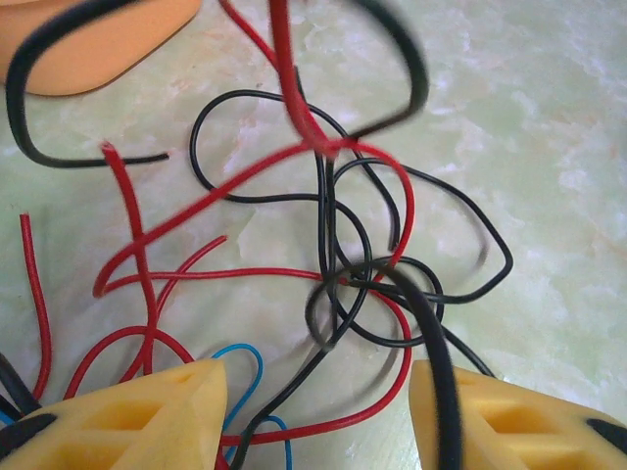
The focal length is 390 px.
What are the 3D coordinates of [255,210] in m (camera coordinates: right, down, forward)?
(-0.029, -0.012, 0.194)

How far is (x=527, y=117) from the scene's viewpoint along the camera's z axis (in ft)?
0.816

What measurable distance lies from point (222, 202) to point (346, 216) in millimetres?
63

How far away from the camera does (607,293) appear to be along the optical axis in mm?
194

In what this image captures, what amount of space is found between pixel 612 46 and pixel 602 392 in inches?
10.64

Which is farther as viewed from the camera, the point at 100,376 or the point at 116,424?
the point at 100,376

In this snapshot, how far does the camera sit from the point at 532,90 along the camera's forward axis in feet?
0.857

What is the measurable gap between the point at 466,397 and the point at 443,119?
0.667 ft

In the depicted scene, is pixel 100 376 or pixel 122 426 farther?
pixel 100 376

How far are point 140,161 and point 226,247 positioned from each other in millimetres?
68

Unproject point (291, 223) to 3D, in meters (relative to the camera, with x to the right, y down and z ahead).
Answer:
(-0.011, -0.005, 0.192)

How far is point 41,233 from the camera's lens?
175 millimetres

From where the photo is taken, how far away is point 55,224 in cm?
17.8

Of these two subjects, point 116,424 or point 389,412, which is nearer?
point 116,424

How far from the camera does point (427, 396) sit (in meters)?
0.078

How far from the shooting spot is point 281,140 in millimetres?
217

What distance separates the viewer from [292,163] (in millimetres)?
210

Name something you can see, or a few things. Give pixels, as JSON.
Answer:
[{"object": "blue wire", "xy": [261, 367]}]
